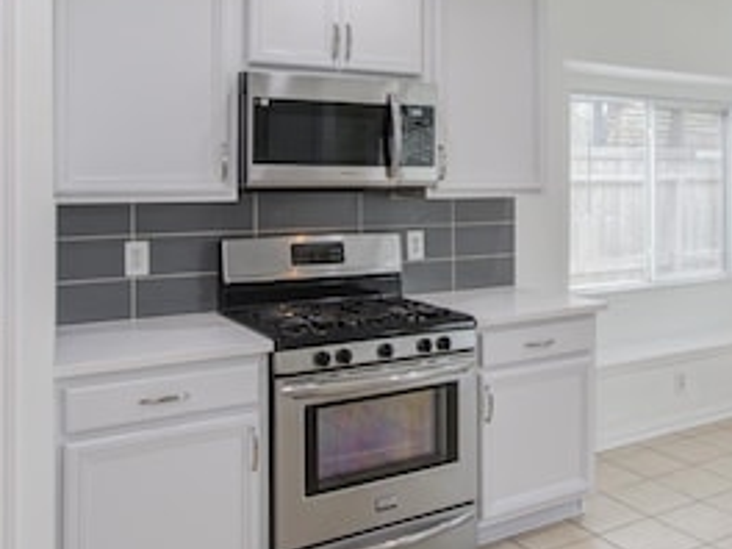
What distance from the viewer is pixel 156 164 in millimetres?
2828

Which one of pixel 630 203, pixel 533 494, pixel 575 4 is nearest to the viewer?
pixel 533 494

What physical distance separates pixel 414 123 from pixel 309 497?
1437 mm

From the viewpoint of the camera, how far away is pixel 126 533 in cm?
258

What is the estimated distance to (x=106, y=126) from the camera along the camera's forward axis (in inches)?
108

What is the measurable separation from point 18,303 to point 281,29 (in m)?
1.34

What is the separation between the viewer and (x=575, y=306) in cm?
333

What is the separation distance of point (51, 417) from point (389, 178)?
56.8 inches

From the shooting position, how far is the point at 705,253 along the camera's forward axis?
201 inches

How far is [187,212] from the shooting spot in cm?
314

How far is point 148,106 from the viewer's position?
2.79 m

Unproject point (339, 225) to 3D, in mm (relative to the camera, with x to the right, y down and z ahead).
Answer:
(-95, -217, 3430)

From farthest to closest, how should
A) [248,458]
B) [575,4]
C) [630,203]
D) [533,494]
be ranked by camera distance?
[630,203] > [575,4] > [533,494] > [248,458]

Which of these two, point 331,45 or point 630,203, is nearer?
point 331,45

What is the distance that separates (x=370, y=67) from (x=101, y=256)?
3.99 feet

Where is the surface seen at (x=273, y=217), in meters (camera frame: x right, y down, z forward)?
(-0.36, -0.24, 3.29)

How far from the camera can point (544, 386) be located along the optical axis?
3274 mm

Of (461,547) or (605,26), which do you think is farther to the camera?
(605,26)

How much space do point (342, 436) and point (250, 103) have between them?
121 centimetres

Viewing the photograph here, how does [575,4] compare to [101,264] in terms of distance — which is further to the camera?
[575,4]

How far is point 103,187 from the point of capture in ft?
9.04

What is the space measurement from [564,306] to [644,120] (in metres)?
1.98

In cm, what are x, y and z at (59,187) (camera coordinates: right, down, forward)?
(-96, -29, 270)
